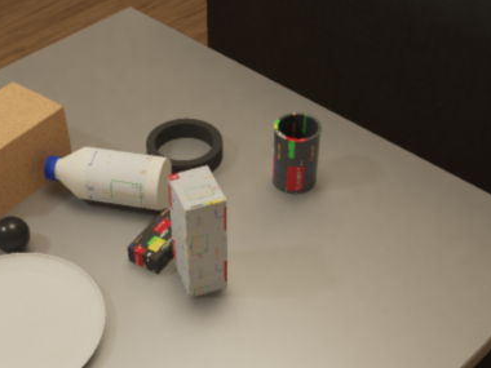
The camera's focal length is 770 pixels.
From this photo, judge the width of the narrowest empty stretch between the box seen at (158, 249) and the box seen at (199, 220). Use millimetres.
4 mm
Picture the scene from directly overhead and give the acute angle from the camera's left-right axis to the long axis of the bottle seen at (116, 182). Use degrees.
11 deg
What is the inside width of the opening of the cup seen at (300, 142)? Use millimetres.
47 mm
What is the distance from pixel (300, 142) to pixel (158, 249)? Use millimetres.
205 mm
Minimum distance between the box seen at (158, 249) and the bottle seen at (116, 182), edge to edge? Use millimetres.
9 mm
